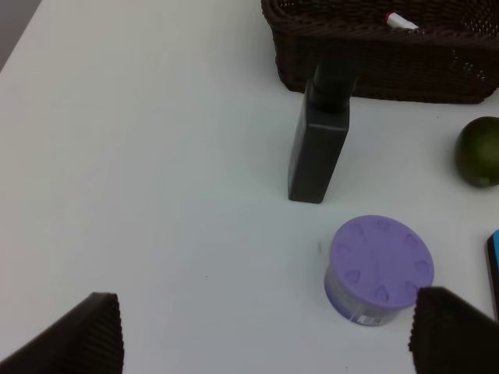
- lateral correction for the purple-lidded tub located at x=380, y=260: right
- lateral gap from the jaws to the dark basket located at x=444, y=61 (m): right 0.186
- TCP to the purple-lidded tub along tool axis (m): 0.198
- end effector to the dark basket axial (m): 0.378
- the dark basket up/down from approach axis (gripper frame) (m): up 0.007
